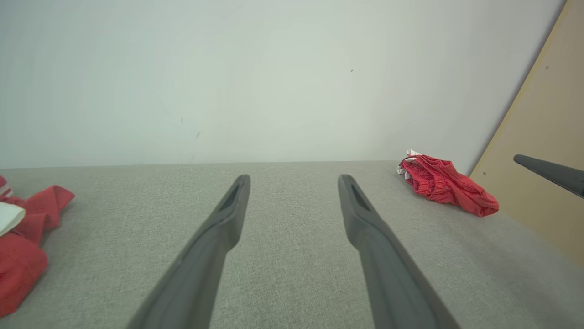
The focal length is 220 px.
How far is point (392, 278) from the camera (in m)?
0.061
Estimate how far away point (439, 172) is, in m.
0.409
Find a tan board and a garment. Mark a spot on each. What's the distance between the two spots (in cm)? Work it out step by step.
Tan board: pixel (538, 202), depth ≈ 87.0 cm
Garment: pixel (439, 183), depth ≈ 40.3 cm
Difference in the image plane ≈ 76.6 cm
Depth difference = 87.0 - 40.3 = 46.7 cm
Straight-line distance = sqrt(difference in the image plane^2 + depth difference^2) = sqrt(76.6^2 + 46.7^2) = 89.7 cm
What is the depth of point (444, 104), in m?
0.786
